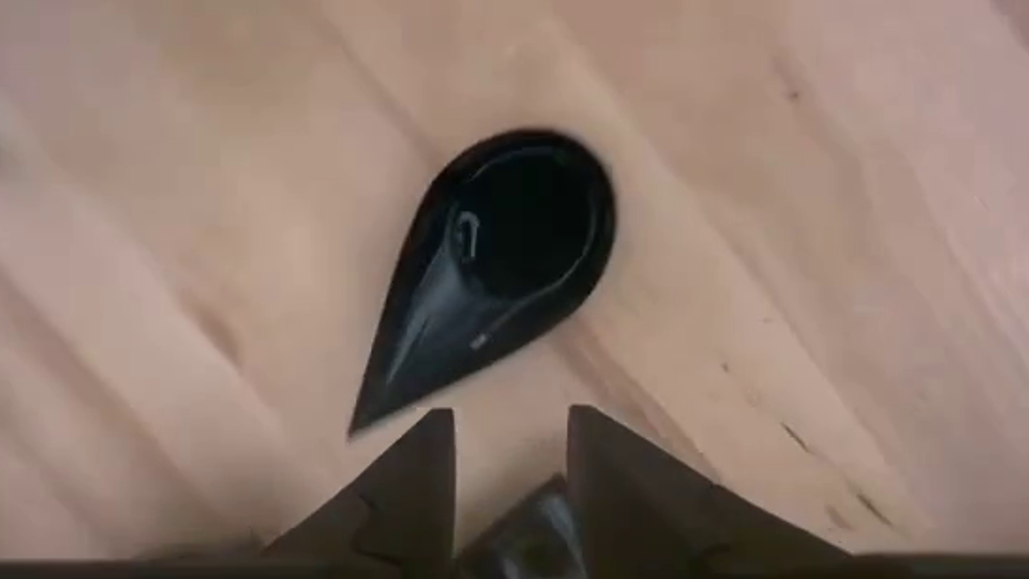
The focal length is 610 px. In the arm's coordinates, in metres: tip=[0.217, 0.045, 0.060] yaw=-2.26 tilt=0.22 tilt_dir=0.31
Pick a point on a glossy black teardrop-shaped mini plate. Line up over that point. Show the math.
Glossy black teardrop-shaped mini plate: pixel (513, 227)
Where the gripper would land: (539, 339)
Offset right in the picture: about -0.008 m
Offset up in the picture: about 0.030 m
Picture right, in the arm's axes = (cos(yaw), sin(yaw)) = (cos(-2.26), sin(-2.26)) = (-0.636, -0.772)
Picture up, in the arm's axes = (-sin(yaw), cos(yaw)) = (0.772, -0.636)
Move = offset right * picture right + offset up * picture up = -0.008 * (-0.636, -0.772) + 0.030 * (0.772, -0.636) = (0.028, -0.013) m
Target = tip + move = (0.217, 0.045) + (0.028, -0.013) = (0.245, 0.032) m
Length of the move = sqrt(0.028^2 + (-0.013)^2) = 0.031 m
Lined up to begin with (within 0.02 m)? 0.031 >= 0.02, so no
